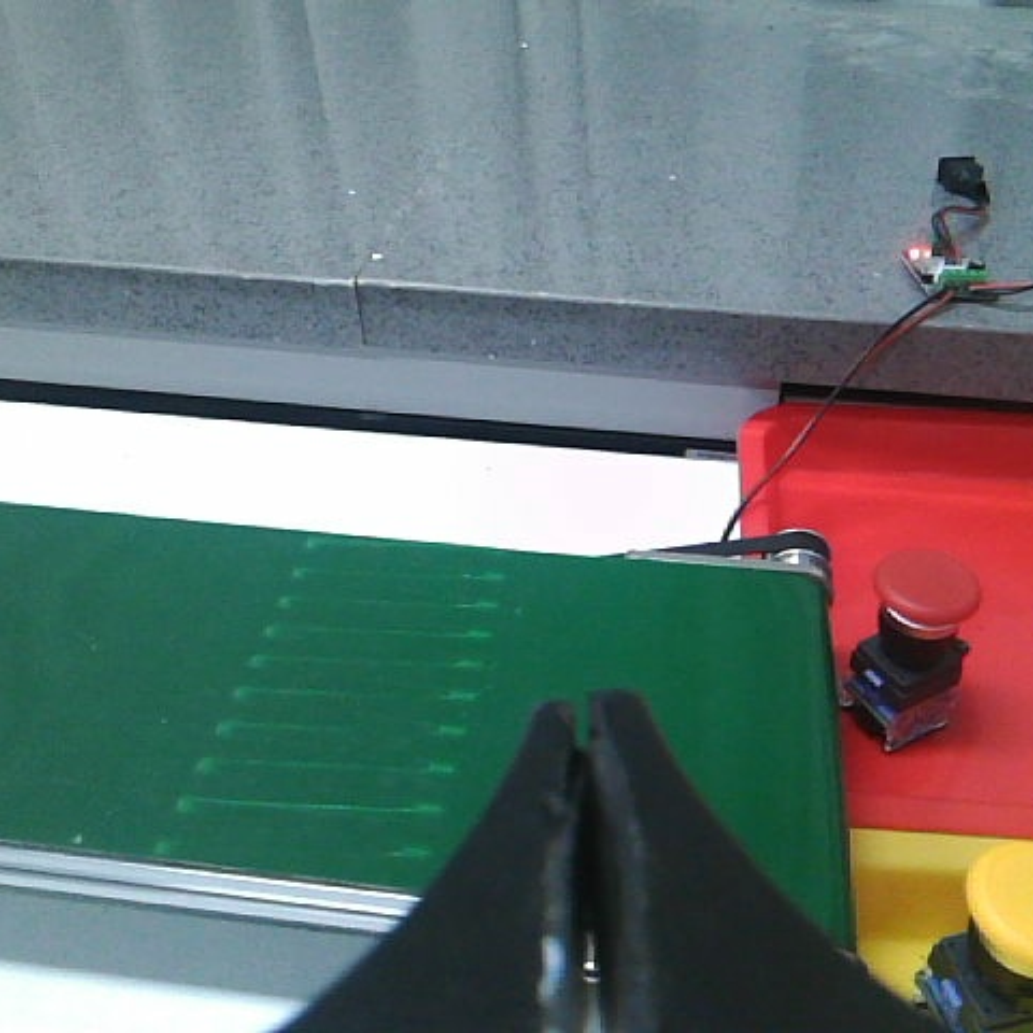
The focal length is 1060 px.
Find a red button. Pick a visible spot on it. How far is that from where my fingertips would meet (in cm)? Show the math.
Where the fingertips would meet: at (604, 782), depth: about 11.7 cm
Red button: at (930, 590), depth: about 39.0 cm
Ahead = object depth - fingertip depth = 39.0 - 11.7 = 27.3 cm
Right of the fingertips: about 12.7 cm
Down from the fingertips: about 0.4 cm
Total distance = sqrt(ahead^2 + right^2 + down^2) = sqrt(27.3^2 + 12.7^2 + 0.4^2) = 30.1 cm
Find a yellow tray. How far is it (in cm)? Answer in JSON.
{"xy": [907, 872], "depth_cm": 35.5}
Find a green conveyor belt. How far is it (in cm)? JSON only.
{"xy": [132, 687], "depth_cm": 35.9}
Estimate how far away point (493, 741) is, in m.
0.343
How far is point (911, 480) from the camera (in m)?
0.558
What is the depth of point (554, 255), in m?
0.562
